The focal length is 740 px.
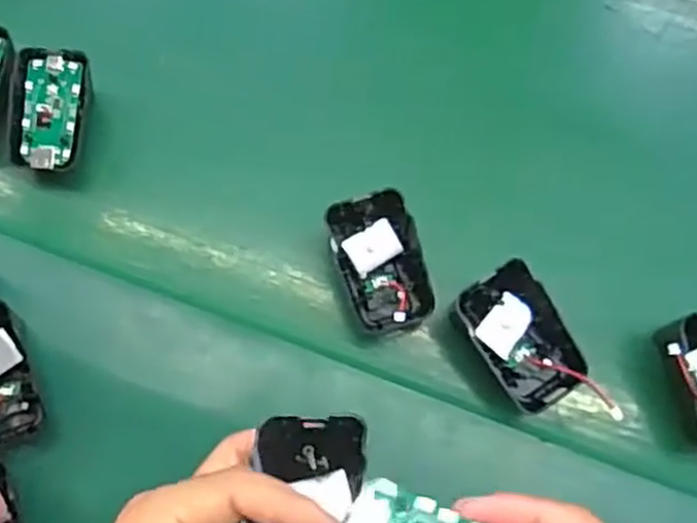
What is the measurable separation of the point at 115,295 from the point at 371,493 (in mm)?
219

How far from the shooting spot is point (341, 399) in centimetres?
37.9

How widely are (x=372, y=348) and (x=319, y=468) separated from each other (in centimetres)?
13.4

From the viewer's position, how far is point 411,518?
0.786ft

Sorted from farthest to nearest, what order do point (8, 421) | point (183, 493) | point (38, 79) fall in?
point (38, 79) > point (8, 421) > point (183, 493)

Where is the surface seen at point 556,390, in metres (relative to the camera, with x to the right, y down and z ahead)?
(0.100, 0.063, 0.385)

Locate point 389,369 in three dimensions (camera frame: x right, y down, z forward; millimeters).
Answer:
(21, 58, 410)

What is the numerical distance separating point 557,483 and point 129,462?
0.208m

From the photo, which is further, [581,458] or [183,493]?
[581,458]

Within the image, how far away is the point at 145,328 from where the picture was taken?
1.266 feet

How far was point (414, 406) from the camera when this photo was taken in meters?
0.383

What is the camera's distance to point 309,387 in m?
0.377

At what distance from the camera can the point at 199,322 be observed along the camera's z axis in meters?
0.390

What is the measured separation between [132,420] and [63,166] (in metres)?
0.147

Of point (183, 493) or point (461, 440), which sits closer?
point (183, 493)

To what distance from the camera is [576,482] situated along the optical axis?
1.243 ft

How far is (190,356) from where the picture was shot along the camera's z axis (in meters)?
0.378

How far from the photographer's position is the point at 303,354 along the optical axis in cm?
38.9

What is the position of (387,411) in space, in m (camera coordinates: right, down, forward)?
(0.018, 0.075, 0.382)

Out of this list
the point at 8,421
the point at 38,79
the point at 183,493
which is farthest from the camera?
the point at 38,79

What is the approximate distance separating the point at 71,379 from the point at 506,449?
0.728 ft

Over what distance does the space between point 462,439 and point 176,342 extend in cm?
15.2
